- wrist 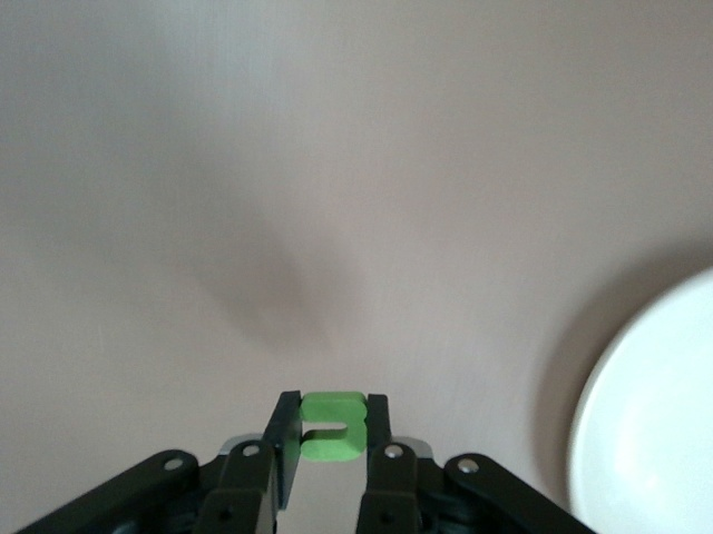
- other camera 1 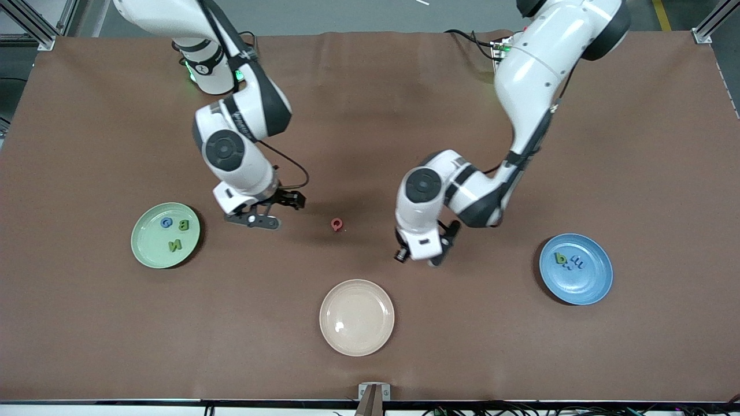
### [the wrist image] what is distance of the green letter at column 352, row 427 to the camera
I'd say 15.1 cm.

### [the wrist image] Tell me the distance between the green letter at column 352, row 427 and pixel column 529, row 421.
Roughly 12.7 cm in a straight line.

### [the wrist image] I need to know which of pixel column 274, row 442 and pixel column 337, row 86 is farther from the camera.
The farther one is pixel column 337, row 86.

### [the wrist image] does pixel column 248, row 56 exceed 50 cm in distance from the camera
no

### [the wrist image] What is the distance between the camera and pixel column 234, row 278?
Around 21.2 cm.

